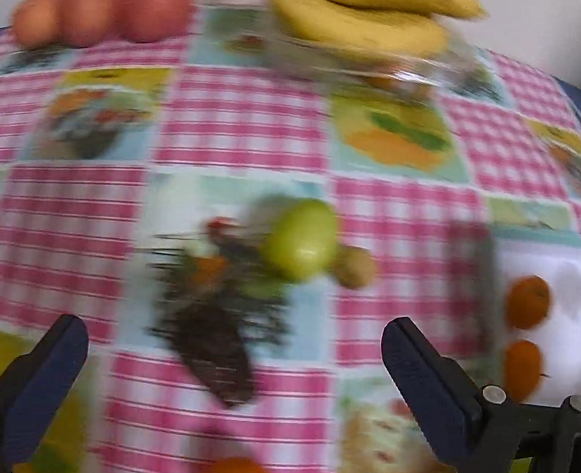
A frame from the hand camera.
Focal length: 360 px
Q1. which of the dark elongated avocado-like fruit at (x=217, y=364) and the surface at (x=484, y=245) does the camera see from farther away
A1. The surface at (x=484, y=245)

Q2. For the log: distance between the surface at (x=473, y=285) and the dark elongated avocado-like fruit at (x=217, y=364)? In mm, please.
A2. 170 mm

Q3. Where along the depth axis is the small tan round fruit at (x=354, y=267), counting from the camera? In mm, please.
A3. 191 mm

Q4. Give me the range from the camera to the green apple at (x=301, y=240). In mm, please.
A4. 178 mm

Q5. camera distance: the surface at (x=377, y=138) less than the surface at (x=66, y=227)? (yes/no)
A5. No

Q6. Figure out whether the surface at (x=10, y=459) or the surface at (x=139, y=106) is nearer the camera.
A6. The surface at (x=10, y=459)

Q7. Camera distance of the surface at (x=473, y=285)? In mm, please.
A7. 215 mm

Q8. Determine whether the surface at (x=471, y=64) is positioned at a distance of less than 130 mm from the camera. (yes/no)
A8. No

